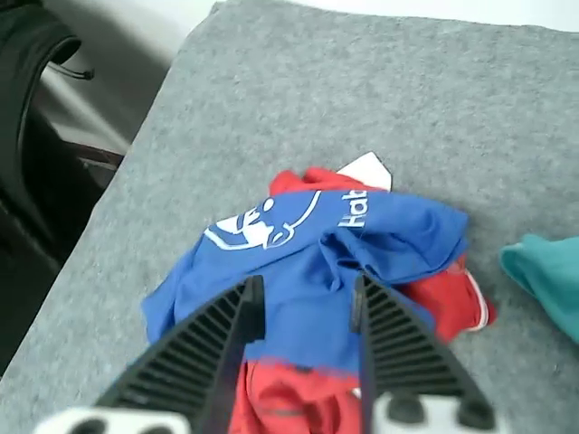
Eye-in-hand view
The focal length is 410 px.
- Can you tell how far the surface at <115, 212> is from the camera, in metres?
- About 0.447 m.
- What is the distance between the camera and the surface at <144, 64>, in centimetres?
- Close to 79.1 cm.
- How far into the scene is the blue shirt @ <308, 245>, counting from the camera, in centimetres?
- Maybe 31.5 cm.
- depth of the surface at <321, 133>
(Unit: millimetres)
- 417 mm.
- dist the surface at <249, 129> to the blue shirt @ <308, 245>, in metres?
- Just about 0.182 m.
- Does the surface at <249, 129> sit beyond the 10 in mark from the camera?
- yes
